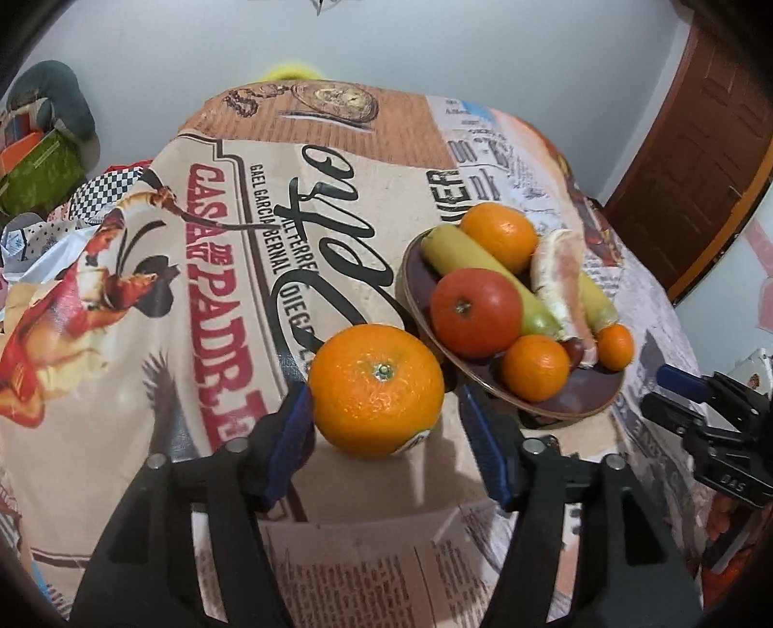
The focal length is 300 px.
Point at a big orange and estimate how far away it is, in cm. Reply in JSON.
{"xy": [377, 392], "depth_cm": 11.5}
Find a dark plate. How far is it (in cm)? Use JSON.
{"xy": [590, 396], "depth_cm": 15.5}
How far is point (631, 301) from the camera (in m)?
0.26
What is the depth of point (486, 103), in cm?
106.5
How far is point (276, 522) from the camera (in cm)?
10.8
